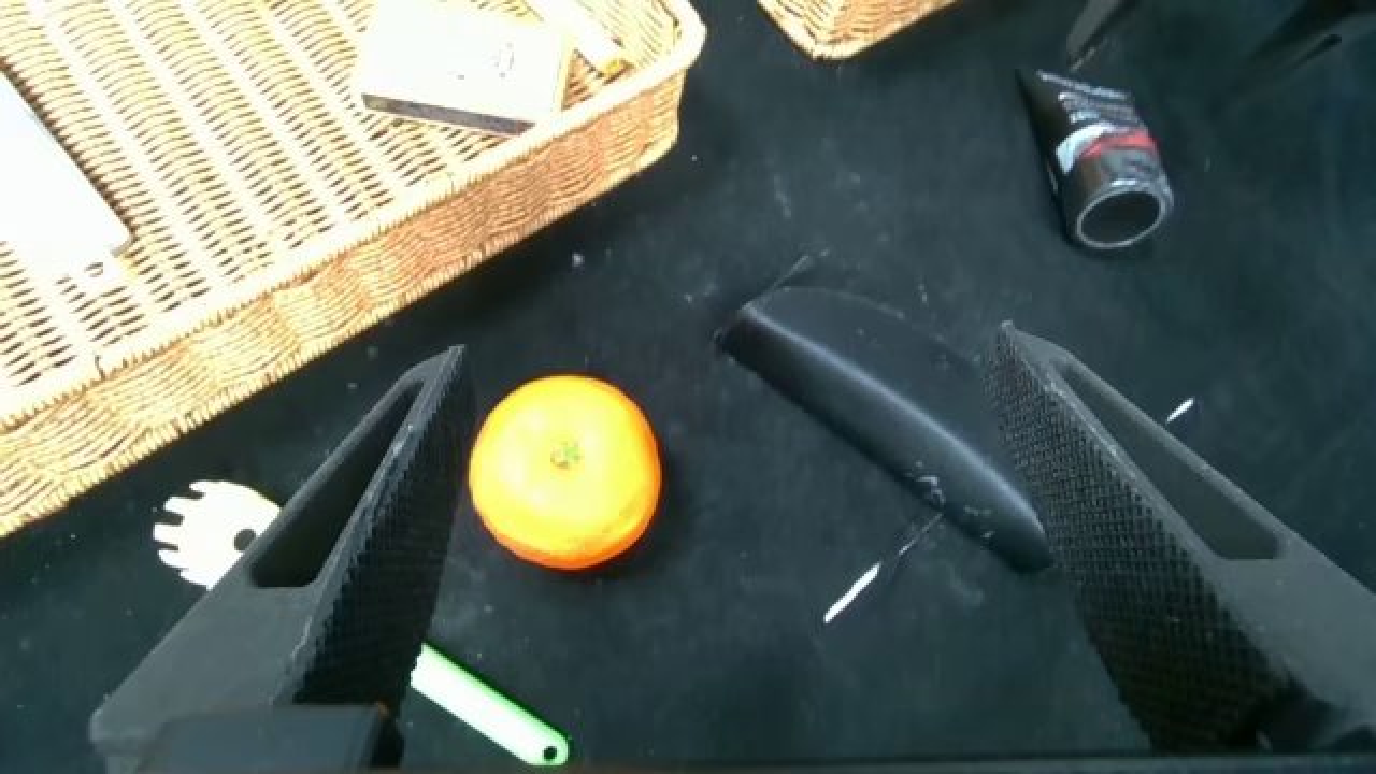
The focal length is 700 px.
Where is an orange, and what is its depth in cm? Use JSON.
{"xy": [566, 452], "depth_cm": 25.3}
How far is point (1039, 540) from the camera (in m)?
0.290
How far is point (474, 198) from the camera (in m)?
0.286
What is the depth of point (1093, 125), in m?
0.376
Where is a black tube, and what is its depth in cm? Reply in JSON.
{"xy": [1097, 140], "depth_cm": 36.9}
